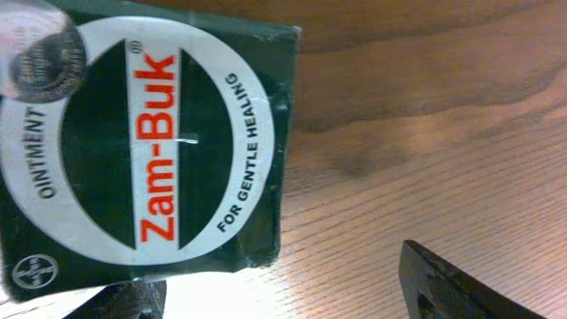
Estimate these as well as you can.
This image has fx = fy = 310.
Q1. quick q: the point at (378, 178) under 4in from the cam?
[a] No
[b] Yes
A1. [a]

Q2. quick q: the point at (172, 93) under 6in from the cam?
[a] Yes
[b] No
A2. [a]

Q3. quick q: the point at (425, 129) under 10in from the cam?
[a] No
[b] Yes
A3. [b]

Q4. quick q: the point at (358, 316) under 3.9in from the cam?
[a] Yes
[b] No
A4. [b]

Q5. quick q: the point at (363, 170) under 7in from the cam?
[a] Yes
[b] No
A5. [a]

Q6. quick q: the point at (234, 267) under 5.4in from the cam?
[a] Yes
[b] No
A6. [a]

